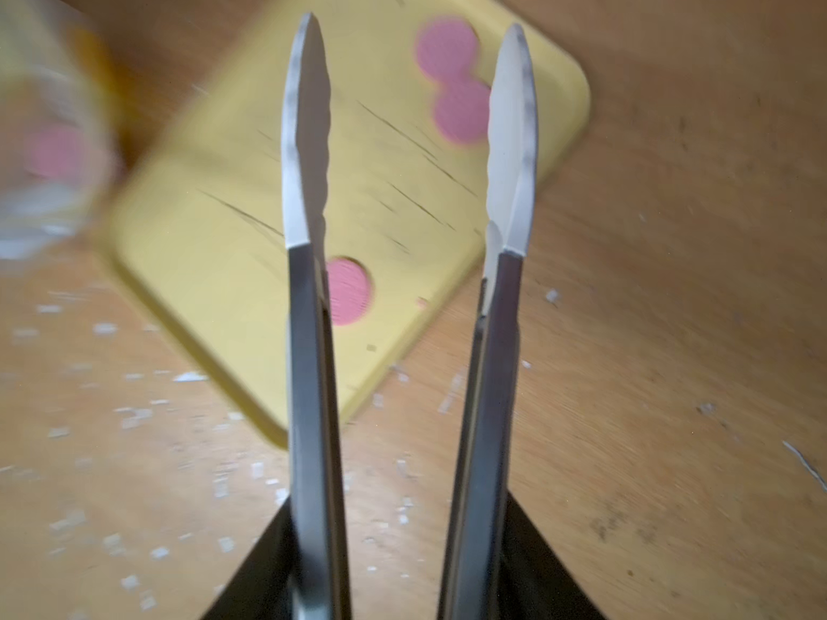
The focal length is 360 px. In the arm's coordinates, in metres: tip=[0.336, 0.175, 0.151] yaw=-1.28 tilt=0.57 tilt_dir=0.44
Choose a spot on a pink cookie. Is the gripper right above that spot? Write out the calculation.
Pink cookie: pixel (445, 44)
Spot straight below the gripper: (411, 404)
Error right in the image ~ 0.022 m
Error up in the image ~ 0.227 m
Image right, in the arm's axes = (cos(yaw), sin(yaw)) = (cos(-1.28), sin(-1.28)) = (0.287, -0.958)
Image up, in the arm's axes = (-sin(yaw), cos(yaw)) = (0.958, 0.287)
Move = error right * image right + error up * image up = 0.022 * (0.287, -0.958) + 0.227 * (0.958, 0.287) = (0.224, 0.044) m
New position = tip + move = (0.336, 0.175) + (0.224, 0.044) = (0.560, 0.219) m
Length of the move = sqrt(0.224**2 + 0.044**2) = 0.228 m
Lined up (within 0.02 m)? 0.228 >= 0.02, so no
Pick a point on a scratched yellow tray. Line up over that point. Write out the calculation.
Scratched yellow tray: pixel (192, 242)
Spot straight below the gripper: (411, 404)
Error right in the image ~ -0.155 m
Error up in the image ~ 0.102 m
Image right, in the arm's axes = (cos(yaw), sin(yaw)) = (cos(-1.28), sin(-1.28)) = (0.287, -0.958)
Image up, in the arm's axes = (-sin(yaw), cos(yaw)) = (0.958, 0.287)
Move = error right * image right + error up * image up = -0.155 * (0.287, -0.958) + 0.102 * (0.958, 0.287) = (0.053, 0.178) m
New position = tip + move = (0.336, 0.175) + (0.053, 0.178) = (0.389, 0.353) m
Length of the move = sqrt(0.053**2 + 0.178**2) = 0.186 m
Lined up already (within 0.02 m)? 0.186 >= 0.02, so no
